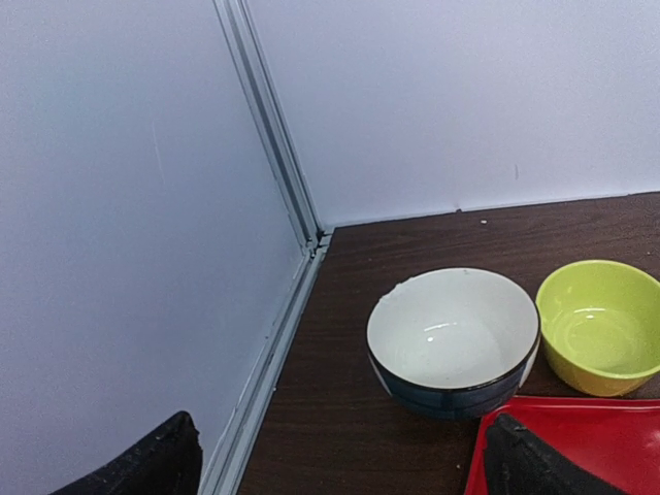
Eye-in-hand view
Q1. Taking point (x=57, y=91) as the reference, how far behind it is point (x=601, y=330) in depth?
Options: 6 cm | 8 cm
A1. 6 cm

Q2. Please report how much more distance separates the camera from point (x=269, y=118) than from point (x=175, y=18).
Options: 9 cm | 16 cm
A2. 16 cm

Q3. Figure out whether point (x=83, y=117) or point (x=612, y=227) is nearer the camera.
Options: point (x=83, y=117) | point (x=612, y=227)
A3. point (x=83, y=117)

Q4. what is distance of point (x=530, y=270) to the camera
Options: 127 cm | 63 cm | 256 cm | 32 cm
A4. 32 cm

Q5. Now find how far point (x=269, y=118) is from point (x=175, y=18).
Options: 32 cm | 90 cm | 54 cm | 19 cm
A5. 19 cm

